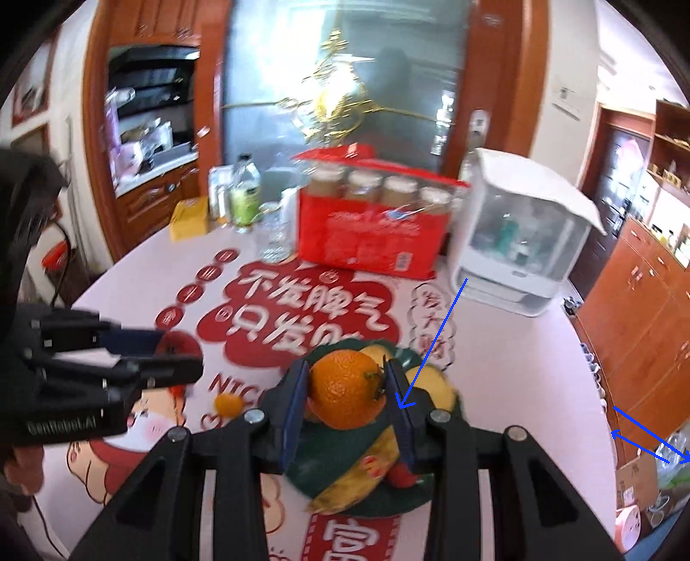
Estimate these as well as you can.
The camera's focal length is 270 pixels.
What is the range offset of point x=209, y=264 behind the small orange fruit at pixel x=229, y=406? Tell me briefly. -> 240 mm farther.
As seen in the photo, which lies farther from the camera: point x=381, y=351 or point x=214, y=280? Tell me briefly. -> Point x=214, y=280 is the farther one.
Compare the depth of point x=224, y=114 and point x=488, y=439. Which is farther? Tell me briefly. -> Point x=224, y=114.
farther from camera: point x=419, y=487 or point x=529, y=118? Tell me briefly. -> Farther: point x=529, y=118
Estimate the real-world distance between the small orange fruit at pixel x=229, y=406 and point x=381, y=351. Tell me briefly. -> 197 mm
